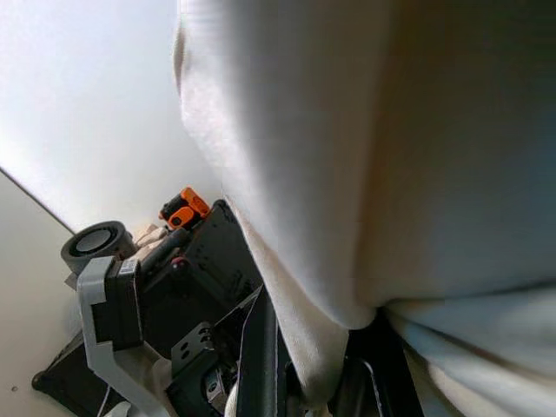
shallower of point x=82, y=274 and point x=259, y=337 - point x=259, y=337
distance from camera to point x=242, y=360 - 67mm
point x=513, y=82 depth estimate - 50mm
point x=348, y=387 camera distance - 69mm
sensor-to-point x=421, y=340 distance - 68mm
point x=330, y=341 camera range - 64mm
